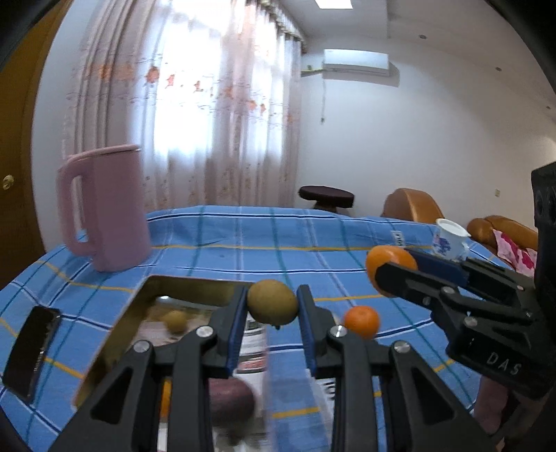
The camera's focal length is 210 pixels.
- Of the large orange at (389, 253) and point (187, 174), which sits deeper in the scene? Reply in plain English.
- That would be point (187, 174).
- For my depth test, please say which of the yellow-green fruit at (273, 301) and the small yellowish fruit at (176, 322) is the farther object. Reply in plain English.
- The small yellowish fruit is more distant.
- How far is the gold metal tray at (139, 299) from me, looking through this camera? A rough figure will do. Reply in plain English.
- Roughly 8 inches.
- Point (248, 116) or the blue plaid tablecloth at (261, 250): which one is farther away from the camera? Reply in plain English.
- I think point (248, 116).
